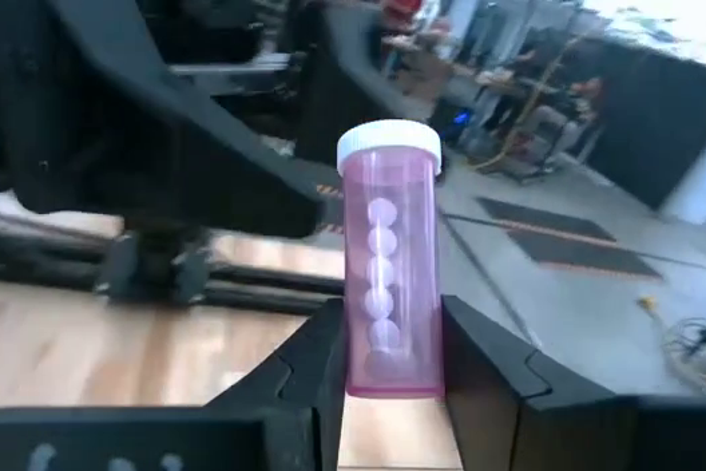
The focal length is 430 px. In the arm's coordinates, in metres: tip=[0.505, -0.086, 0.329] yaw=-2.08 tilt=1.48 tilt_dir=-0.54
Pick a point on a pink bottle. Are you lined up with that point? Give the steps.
Pink bottle: at (388, 268)
Spot straight below the gripper: (385, 316)
Offset right in the image ≈ -0.005 m
Offset up in the image ≈ -0.004 m
Image right, in the arm's axes = (cos(yaw), sin(yaw)) = (cos(-2.08), sin(-2.08)) = (-0.487, -0.873)
Image up, in the arm's axes = (-sin(yaw), cos(yaw)) = (0.873, -0.487)
Move = offset right × image right + offset up × image up = -0.005 × (-0.487, -0.873) + (-0.004) × (0.873, -0.487) = (-0.001, 0.006) m
New position = tip + move = (0.505, -0.086) + (-0.001, 0.006) = (0.504, -0.080) m
Distance to move = √((-0.001)² + 0.006²) = 0.006 m
Lined up (within 0.02 m)? 0.006 < 0.02, so yes
